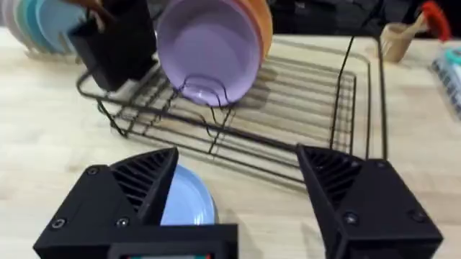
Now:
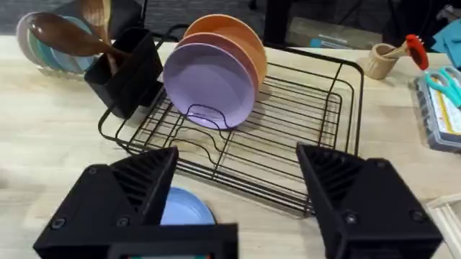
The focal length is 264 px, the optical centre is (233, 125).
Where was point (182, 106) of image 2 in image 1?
[177, 78]
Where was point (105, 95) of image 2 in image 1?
[87, 53]
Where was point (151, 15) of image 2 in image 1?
hidden
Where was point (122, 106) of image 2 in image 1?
[107, 72]
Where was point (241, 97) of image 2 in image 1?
[245, 65]
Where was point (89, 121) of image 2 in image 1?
[73, 100]
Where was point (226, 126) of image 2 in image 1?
[226, 100]
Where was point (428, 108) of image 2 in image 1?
[454, 83]
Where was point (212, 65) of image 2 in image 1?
[212, 27]
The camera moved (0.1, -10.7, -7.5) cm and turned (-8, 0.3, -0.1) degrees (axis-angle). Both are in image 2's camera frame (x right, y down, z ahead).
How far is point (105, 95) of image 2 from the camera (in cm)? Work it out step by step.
In image 1: (87, 53)
Lens distortion: small
With the camera's turn undone = (87, 53) rotated by (8, -0.3, 0.1) degrees = (78, 11)
Shift in y = 11 - 95 = -84 px
Pixels from centre = 11 - 125 = -114 px
Depth = (focal length · move down - pixels from centre · move ahead) / shift = (264 · (-10.7) - (-114) · (-7.5)) / (-84) = (-2824.8 - 855) / (-84) = -3679.8 / (-84) = 43.8 cm
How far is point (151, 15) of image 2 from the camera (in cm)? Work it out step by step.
In image 1: hidden, so can't triangulate
Estimated depth ≈ 228.1 cm
